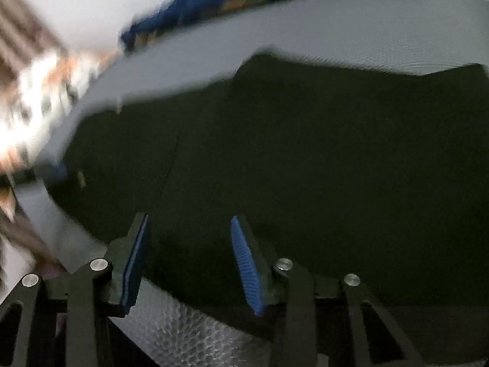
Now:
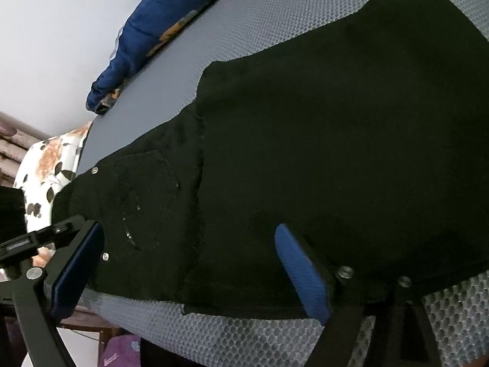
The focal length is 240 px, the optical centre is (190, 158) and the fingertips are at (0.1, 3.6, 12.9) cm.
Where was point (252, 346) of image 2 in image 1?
[187, 340]
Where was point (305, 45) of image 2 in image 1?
[360, 80]
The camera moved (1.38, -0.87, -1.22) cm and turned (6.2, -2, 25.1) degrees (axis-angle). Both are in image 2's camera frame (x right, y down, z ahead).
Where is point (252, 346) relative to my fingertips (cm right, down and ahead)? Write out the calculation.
Match in image 1: (187, 340)
Lens distortion: noticeable, but triangulation still works here
With the camera's turn undone = (187, 340) rotated by (-6.2, 2, -25.1) degrees = (286, 365)
Parallax in x = 286 - 252 = 34 px
Pixels from centre = 286 - 190 = 96 px
Depth = (focal length * move right - pixels from centre * move ahead) / parallax = (240 * 1.38 - 96 * (-1.22)) / 34 = (331.2 - (-117.12)) / 34 = 448.32 / 34 = 13.2 cm
Right of the camera ~ 4.6 cm
Down from the camera ~ 13.9 cm
From the fingertips = (right, down, depth) - fingertips = (4.6, 13.9, 13.2) - (0.1, 3.6, 12.9) = (4.5, 10.3, 0.3) cm
Between the fingers? no
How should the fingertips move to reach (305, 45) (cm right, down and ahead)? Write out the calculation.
Match in image 1: (360, 80)
Lens distortion: too large to triangulate
Estimated depth ~ 17.5 cm
Right of the camera ~ 10.1 cm
Down from the camera ~ -9.8 cm
From the fingertips = (right, down, depth) - fingertips = (10.1, -9.8, 17.5) - (0.1, 3.6, 12.9) = (10.0, -13.4, 4.6) cm
Between the fingers? no
